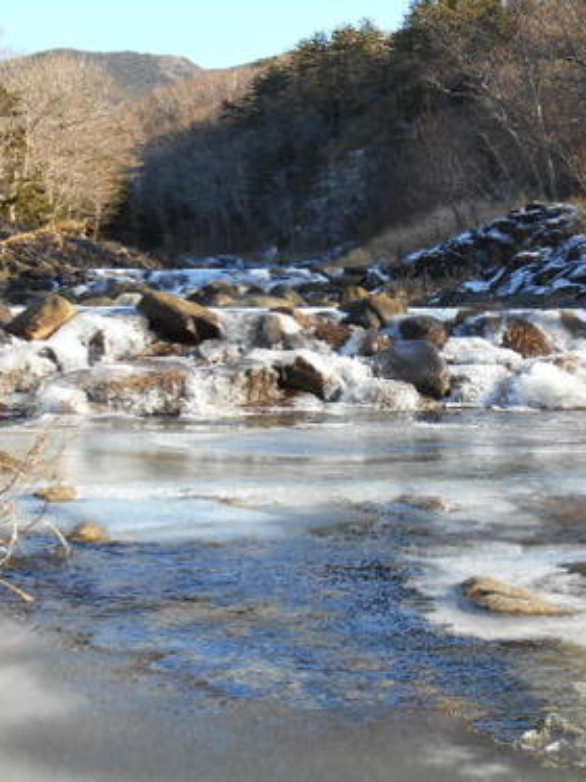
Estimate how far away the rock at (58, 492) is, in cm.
970.0
